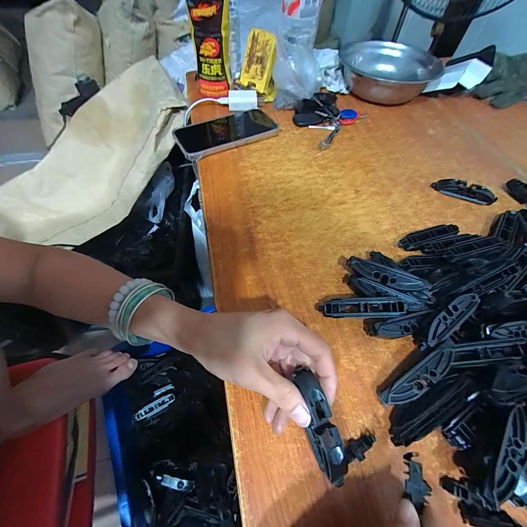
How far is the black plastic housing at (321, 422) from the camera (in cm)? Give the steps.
Edges: (297, 367), (341, 483)
True size: about 9.0 cm
Size in pixels = sqrt((341 - 297)^2 + (483 - 367)^2) = 124 px
Focal length: about 250 px
Depth = focal length * true size / size in pixels = 250 * 9.0 / 124 = 18.1 cm
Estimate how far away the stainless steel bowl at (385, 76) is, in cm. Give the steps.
Edges: (339, 60), (444, 69)
True size: about 21.8 cm
Size in pixels = sqrt((444 - 339)^2 + (69 - 60)^2) = 105 px
Depth = focal length * true size / size in pixels = 250 * 21.8 / 105 = 51.9 cm
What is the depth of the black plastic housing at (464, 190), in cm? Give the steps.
Edges: (433, 182), (497, 200)
True size: about 9.4 cm
Size in pixels = sqrt((497 - 433)^2 + (200 - 182)^2) = 66 px
Depth = focal length * true size / size in pixels = 250 * 9.4 / 66 = 35.6 cm
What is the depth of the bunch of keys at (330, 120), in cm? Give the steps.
Edges: (297, 102), (333, 139)
True size: about 9.5 cm
Size in pixels = sqrt((333 - 297)^2 + (139 - 102)^2) = 52 px
Depth = focal length * true size / size in pixels = 250 * 9.5 / 52 = 45.7 cm
